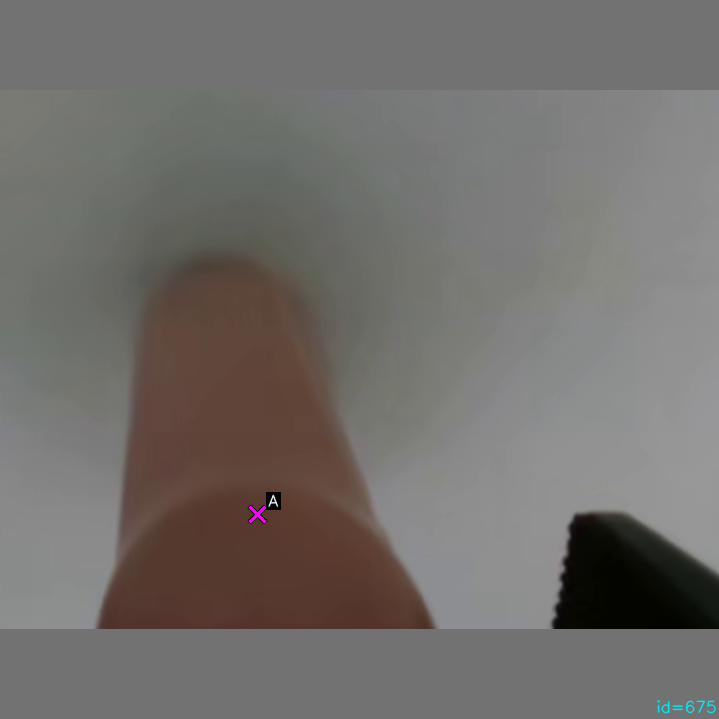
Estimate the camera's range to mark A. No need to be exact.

0.09m

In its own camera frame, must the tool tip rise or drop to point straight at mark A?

up

